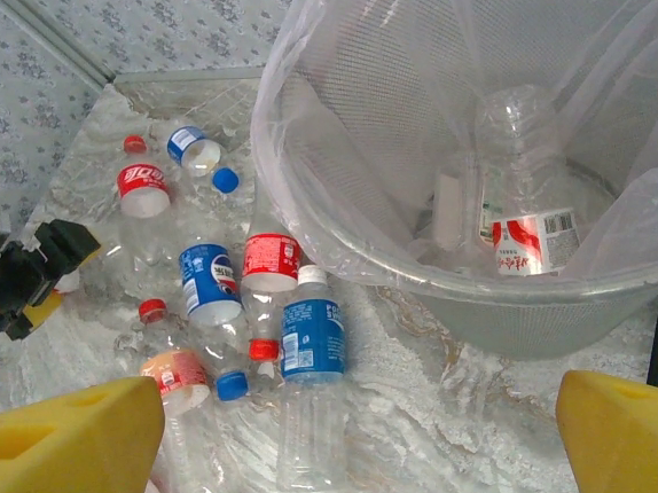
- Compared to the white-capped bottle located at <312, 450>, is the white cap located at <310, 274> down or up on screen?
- Up.
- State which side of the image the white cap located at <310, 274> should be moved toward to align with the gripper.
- Right.
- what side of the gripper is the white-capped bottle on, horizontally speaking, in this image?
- Left.
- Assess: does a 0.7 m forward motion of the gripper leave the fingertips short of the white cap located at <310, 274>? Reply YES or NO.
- NO.
